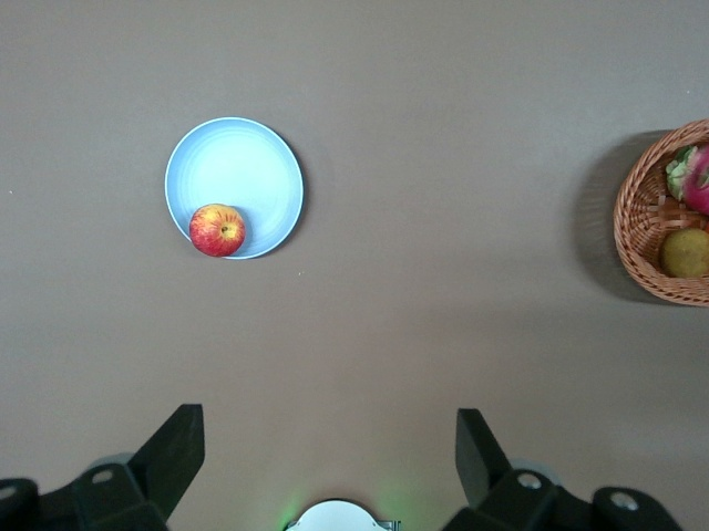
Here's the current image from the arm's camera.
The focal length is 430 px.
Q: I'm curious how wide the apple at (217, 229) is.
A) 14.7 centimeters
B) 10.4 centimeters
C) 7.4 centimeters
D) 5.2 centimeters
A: C) 7.4 centimeters
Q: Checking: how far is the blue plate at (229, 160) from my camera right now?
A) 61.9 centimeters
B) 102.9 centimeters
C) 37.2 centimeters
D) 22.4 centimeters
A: A) 61.9 centimeters
